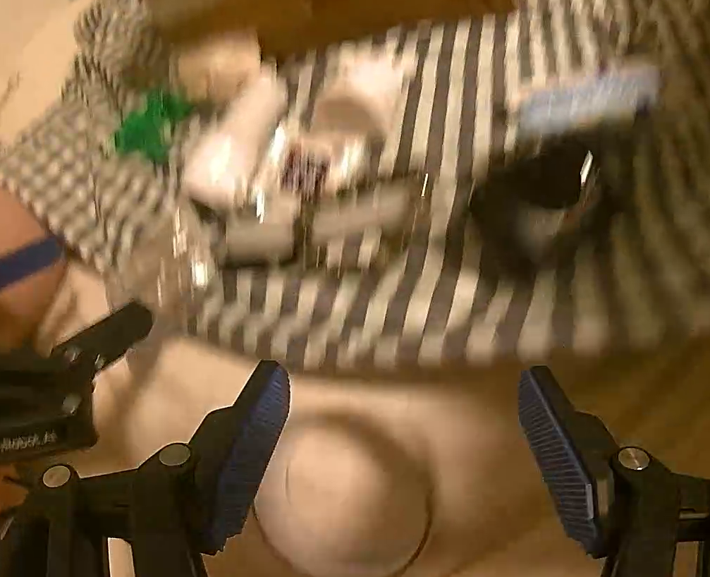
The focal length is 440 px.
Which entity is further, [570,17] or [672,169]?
[570,17]

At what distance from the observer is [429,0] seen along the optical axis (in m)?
0.25

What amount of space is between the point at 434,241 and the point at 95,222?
0.25 metres

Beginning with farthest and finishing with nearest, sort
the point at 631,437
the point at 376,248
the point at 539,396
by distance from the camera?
the point at 376,248, the point at 631,437, the point at 539,396

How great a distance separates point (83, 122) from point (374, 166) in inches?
11.22

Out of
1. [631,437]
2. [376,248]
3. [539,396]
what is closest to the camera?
[539,396]

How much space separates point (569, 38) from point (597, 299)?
19.9 centimetres

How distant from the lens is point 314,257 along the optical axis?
23.0 centimetres

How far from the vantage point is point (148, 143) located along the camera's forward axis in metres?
0.29

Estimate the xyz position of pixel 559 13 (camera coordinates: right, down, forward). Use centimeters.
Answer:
(14.7, -20.5, 24.6)

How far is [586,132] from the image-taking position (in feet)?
0.59

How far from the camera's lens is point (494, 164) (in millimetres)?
217

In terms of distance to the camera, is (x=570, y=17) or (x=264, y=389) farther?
(x=570, y=17)

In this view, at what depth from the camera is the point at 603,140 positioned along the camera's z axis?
0.18 metres

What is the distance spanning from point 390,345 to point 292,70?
231mm

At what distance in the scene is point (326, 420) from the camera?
21.4 centimetres

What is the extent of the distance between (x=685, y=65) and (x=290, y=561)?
0.36 meters

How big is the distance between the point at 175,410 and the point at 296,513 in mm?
94

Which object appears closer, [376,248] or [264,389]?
[264,389]

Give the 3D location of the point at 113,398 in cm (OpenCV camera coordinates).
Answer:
(-15.9, 7.3, 24.4)

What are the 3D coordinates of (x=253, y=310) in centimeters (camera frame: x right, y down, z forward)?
(-5.5, 1.2, 22.8)

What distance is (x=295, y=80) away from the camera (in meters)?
0.29

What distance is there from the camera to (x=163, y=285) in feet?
0.80
